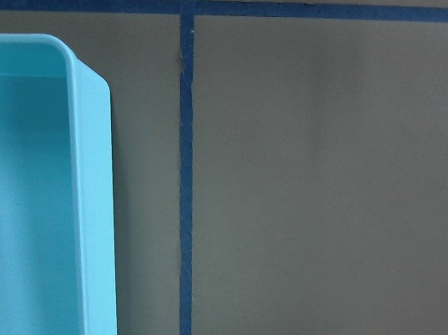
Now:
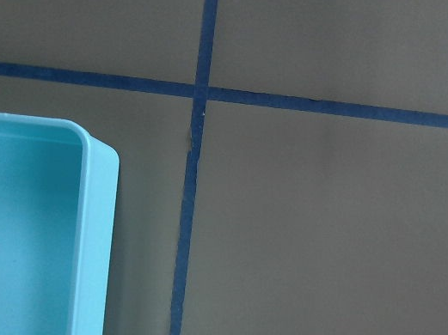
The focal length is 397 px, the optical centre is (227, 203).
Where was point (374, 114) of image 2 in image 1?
[374, 14]
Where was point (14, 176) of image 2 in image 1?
[4, 117]
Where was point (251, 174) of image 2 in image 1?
[248, 92]
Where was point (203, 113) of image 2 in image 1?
[192, 30]
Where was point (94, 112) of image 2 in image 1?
[76, 40]
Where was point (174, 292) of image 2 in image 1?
[181, 221]
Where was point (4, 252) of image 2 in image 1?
[6, 197]
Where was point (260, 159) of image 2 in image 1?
[256, 75]
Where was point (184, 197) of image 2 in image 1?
[181, 124]
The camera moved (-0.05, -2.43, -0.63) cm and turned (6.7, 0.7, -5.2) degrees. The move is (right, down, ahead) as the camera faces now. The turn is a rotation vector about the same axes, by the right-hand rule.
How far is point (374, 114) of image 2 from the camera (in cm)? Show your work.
Same point in image 1: (374, 14)
Lens distortion: small
Without the rotation = (374, 14) rotated by (-6.7, -0.7, 5.2) degrees = (376, 82)
Shift in y = 82 - 114 = -32 px
Pixels from centre = 82 - 203 = -121 px
Depth = (focal length * move down - pixels from centre * move ahead) / shift = (397 * (-2.43) - (-121) * (-0.63)) / (-32) = (-964.71 - 76.23) / (-32) = -1040.94 / (-32) = 32.5 cm
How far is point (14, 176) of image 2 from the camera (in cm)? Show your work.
Same point in image 1: (4, 117)
Lens distortion: small
Without the rotation = (4, 117) rotated by (-6.7, -0.7, 5.2) degrees = (9, 145)
Shift in y = 145 - 176 = -31 px
Pixels from centre = 145 - 203 = -58 px
Depth = (focal length * move down - pixels from centre * move ahead) / shift = (397 * (-2.43) - (-58) * (-0.63)) / (-31) = (-964.71 - 36.54) / (-31) = -1001.25 / (-31) = 32.3 cm
